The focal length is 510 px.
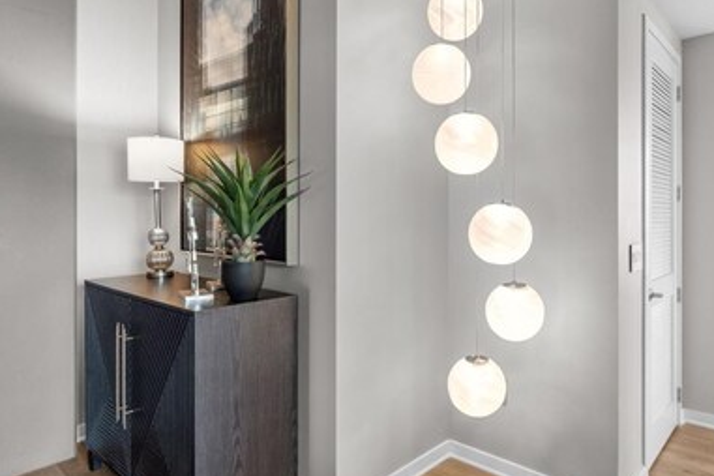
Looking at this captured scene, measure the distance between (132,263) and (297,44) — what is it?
1668 millimetres

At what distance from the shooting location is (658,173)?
241cm

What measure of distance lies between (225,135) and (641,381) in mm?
2228

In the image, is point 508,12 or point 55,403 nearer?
point 508,12

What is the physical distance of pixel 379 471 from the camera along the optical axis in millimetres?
2233

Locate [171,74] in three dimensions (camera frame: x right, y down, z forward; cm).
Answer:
(-105, -95, 301)

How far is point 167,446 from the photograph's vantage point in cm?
195

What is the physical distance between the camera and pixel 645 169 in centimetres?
217

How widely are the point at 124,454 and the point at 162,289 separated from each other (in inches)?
26.7

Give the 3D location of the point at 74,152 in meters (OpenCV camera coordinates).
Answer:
(-1.40, -0.44, 2.69)

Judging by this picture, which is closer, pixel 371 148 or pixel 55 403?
pixel 371 148

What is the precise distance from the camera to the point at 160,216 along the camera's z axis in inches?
121

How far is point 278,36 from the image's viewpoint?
2180 mm

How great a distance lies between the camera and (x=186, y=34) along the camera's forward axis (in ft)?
9.26

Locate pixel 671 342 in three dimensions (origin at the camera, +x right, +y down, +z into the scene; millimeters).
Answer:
(1702, 554, 2655)

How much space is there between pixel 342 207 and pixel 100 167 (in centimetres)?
161

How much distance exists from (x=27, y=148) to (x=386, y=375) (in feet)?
6.53

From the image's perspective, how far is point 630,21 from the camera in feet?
6.58

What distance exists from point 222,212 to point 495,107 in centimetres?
129

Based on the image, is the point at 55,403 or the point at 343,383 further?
the point at 55,403

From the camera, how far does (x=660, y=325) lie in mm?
2473
